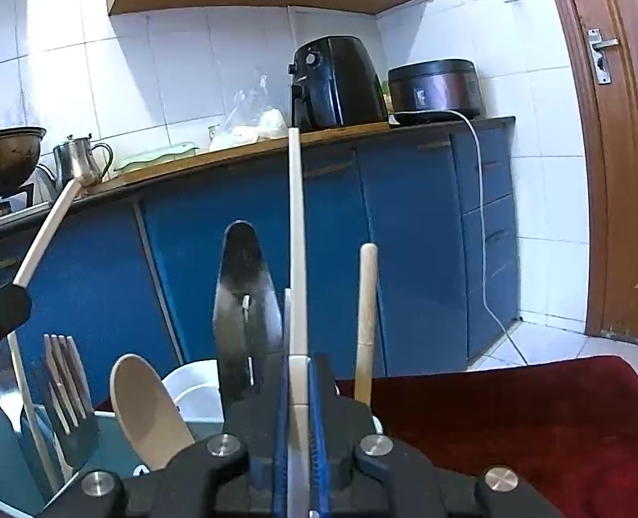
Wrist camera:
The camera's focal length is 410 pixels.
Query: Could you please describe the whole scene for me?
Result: This is a kitchen with white tiled walls, a long counter with appliances and cookware on it, and a brown door at the right. In the foreground, dark gripper jaws reach toward a group of utensils, with a dark red surface beside them.
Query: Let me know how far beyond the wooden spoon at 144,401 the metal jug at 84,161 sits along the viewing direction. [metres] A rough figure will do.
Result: about 0.73 m
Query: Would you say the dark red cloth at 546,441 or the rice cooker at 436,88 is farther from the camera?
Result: the rice cooker
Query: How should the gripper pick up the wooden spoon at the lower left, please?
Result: Gently, by its handle if reachable.
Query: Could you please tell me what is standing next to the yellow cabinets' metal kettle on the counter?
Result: The cabinets are actually blue, and a dark metal pan is to the left of the kettle.
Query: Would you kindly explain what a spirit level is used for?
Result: A spirit level is used to check whether a surface is perfectly horizontal or vertical.
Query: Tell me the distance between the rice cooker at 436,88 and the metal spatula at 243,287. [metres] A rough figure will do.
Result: about 1.27 m
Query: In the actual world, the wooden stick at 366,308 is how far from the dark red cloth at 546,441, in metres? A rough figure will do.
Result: about 0.23 m
